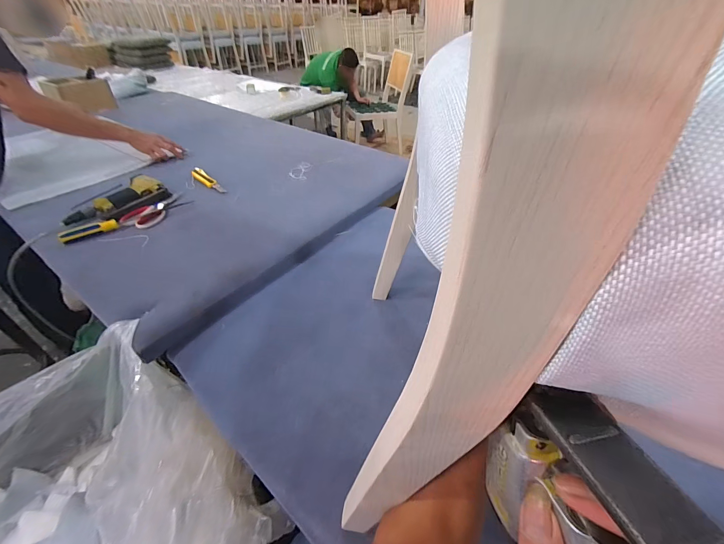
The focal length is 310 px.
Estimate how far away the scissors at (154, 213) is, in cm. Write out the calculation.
Edges: (121, 226), (186, 201)
Real span across the line of sight: about 19.2 cm
Apparent span = sqrt((186 - 121)^2 + (226 - 201)^2) = 70 px
Depth = focal length * real span / apparent span = 310 * 19.2 / 70 = 85.0 cm
